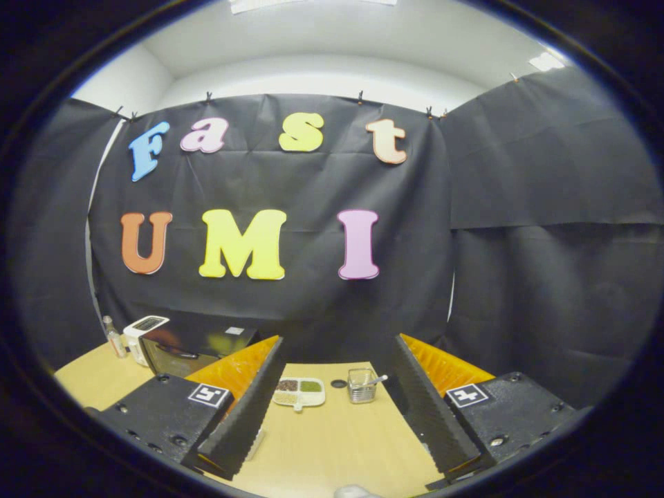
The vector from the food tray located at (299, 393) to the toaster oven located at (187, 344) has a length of 0.366 meters.
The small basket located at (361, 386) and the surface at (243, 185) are 0.930 meters apart.
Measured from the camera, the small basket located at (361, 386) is 0.510 meters away.
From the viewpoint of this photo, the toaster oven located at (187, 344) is 0.471 meters away.
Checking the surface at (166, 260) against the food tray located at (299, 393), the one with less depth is the food tray located at (299, 393).
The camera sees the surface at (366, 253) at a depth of 0.861 meters.
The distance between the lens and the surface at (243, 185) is 0.836 meters.
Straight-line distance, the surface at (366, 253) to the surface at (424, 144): 0.692 meters.
